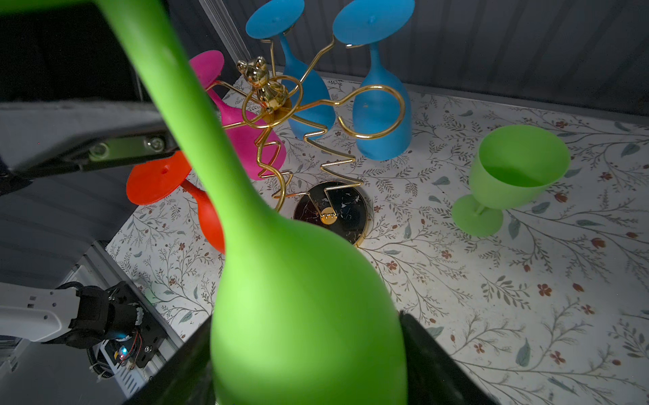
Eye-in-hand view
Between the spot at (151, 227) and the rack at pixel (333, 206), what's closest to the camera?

For the spot at (151, 227) versus the rack at pixel (333, 206), closer to the camera is the rack at pixel (333, 206).

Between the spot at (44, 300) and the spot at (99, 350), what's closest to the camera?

For the spot at (44, 300) versus the spot at (99, 350), closer to the camera is the spot at (44, 300).

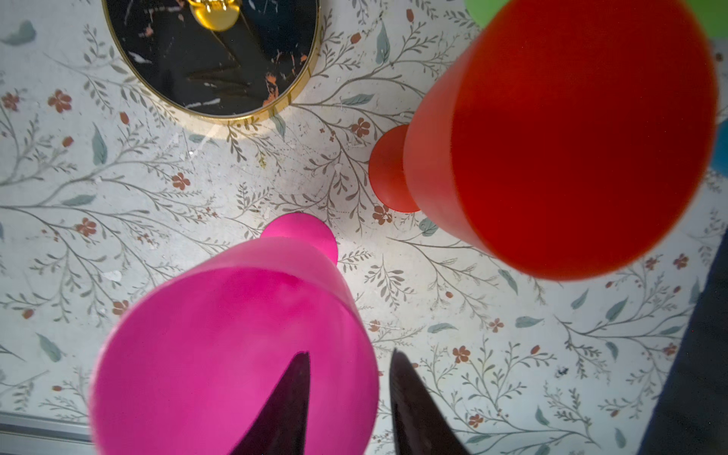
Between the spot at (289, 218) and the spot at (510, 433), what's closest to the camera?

For the spot at (289, 218) versus the spot at (510, 433), closer to the camera is the spot at (289, 218).

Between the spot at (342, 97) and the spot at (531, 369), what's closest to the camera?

For the spot at (342, 97) versus the spot at (531, 369), closer to the camera is the spot at (342, 97).

